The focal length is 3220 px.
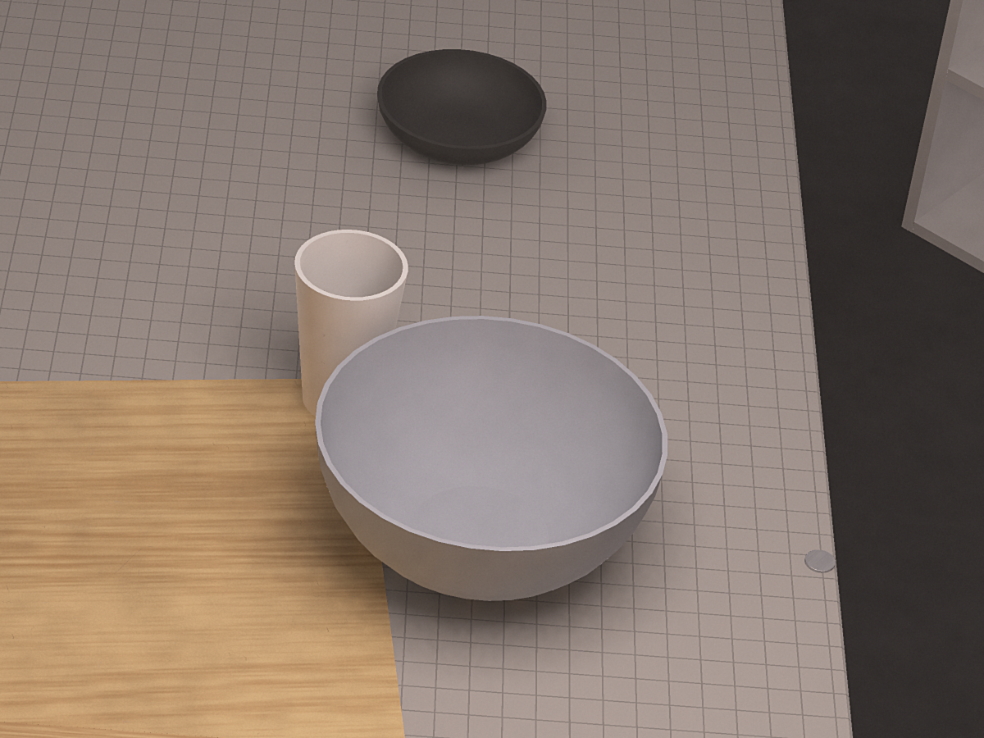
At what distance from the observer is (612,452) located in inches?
74.04

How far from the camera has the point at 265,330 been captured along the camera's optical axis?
199.9 centimetres

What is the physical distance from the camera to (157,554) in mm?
1839

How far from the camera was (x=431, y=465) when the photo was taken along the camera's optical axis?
1.90 meters

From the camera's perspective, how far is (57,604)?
1.80 metres

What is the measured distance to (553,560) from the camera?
5.766 ft

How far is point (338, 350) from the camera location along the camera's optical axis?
1.89 m

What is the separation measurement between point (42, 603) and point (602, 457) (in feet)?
1.10

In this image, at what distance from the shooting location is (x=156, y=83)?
7.180 feet

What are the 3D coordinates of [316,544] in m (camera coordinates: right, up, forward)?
(-0.101, -0.101, 1.857)

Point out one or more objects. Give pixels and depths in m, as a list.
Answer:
- coin (820,561): 1.882 m

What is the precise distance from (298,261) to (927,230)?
5.199 feet

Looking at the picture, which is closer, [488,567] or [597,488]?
[488,567]

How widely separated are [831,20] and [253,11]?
1521mm

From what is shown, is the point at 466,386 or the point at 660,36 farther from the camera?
the point at 660,36

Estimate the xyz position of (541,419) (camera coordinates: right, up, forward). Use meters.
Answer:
(0.029, -0.030, 1.909)

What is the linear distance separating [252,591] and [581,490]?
0.21m
